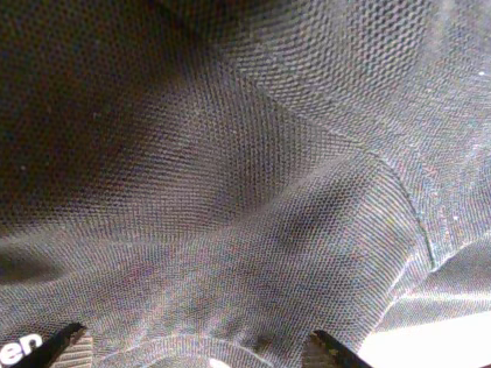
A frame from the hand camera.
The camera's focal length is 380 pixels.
Input: In a straight line, how far is the dark fabric located at x=202, y=176 from the fingertips, in cm?
Output: Around 4.4 centimetres
